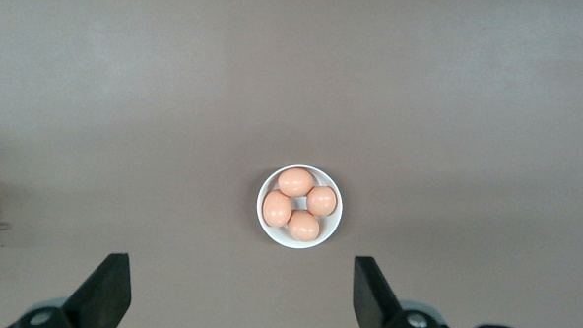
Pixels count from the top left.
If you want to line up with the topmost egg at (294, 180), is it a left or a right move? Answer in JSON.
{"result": "right"}
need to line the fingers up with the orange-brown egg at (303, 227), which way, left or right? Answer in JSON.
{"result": "right"}
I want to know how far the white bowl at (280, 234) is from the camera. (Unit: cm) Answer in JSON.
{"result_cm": 54.3}
